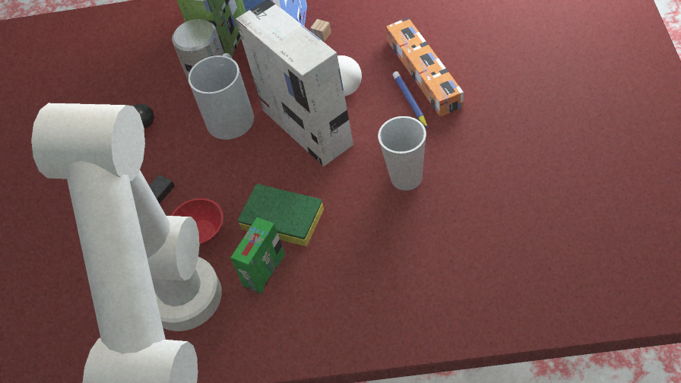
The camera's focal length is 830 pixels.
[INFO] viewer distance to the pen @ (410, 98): 1.4 metres
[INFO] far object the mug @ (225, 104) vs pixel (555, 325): the mug @ (225, 104)
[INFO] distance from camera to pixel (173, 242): 1.0 metres
